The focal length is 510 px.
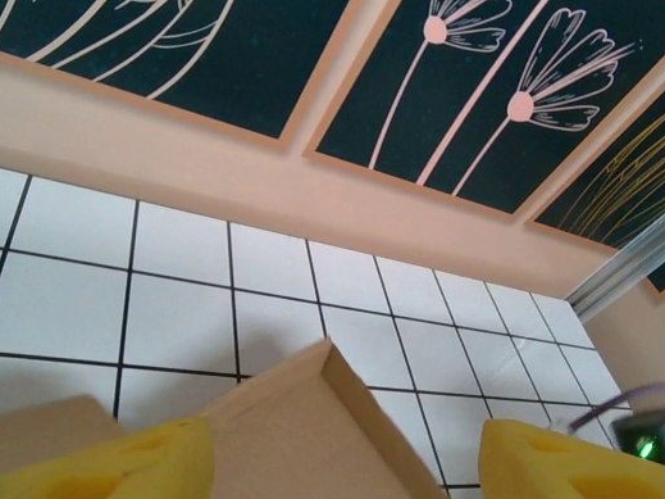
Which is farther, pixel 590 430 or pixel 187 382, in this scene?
pixel 590 430

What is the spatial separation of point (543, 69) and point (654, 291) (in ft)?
1.515

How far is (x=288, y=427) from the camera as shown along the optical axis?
0.393 meters

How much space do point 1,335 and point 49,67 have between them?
22.6 centimetres

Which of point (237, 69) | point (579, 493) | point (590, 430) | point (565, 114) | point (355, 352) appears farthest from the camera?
point (590, 430)

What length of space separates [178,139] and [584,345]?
65.9 centimetres

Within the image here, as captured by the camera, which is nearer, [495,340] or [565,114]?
[565,114]

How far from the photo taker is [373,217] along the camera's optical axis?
2.100ft

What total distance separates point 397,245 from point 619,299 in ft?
1.403

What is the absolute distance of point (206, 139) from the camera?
0.513 meters

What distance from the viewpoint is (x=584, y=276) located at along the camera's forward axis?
84.8 cm

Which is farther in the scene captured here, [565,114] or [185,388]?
[565,114]

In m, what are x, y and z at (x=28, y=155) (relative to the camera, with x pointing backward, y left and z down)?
(-0.485, 0.290, -0.089)

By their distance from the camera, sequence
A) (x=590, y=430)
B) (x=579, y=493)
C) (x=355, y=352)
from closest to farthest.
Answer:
1. (x=579, y=493)
2. (x=355, y=352)
3. (x=590, y=430)

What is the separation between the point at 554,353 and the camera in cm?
71.8

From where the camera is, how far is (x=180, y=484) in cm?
7.6

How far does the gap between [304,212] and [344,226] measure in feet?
0.191

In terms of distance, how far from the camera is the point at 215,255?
0.535 meters

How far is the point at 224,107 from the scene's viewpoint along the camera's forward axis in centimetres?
49.3

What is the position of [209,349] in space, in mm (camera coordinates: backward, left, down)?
(-454, 110, 90)

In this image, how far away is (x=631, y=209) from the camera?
73.9 centimetres

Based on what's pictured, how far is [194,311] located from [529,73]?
41.9cm

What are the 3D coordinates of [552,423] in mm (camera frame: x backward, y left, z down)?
(-611, -270, 214)
